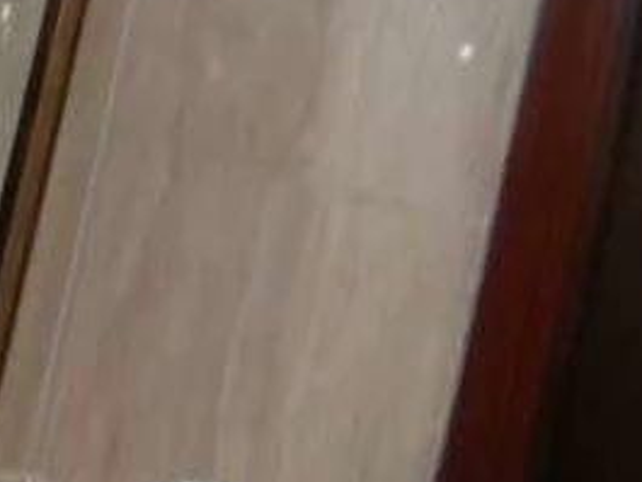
1. Okay, the spot at pixel [618, 165] versus the spot at pixel [541, 294]: which one's closer to the camera?
the spot at pixel [541, 294]
2. How far does the spot at pixel [570, 122] lie from the point of view of this shot?
roughly 63.2 cm
3. Measure how far the spot at pixel [236, 153] and the spot at pixel [580, 458] are from each other.
roughly 35.5 cm
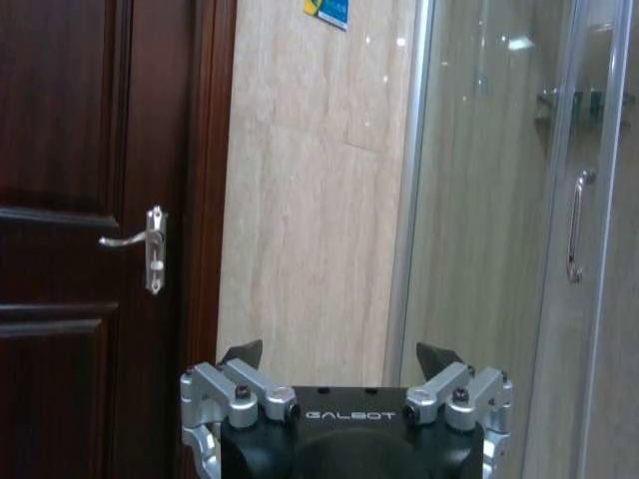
4. How far does the spot at pixel [96, 52] lie from the point of view of this shot?
roughly 64.7 cm
5. Measure how far the spot at pixel [605, 212] and the spot at pixel [191, 319] are from each other.
roughly 78.7 cm
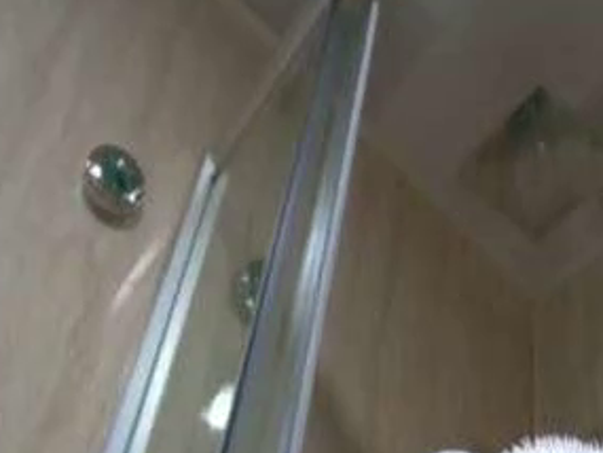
6. How far does the spot at pixel [62, 153] lie from the point of view of this shot?
roughly 114.5 cm
7. Measure how far the spot at pixel [60, 388] and the spot at pixel [593, 151] are from each other.
roughly 103.2 cm
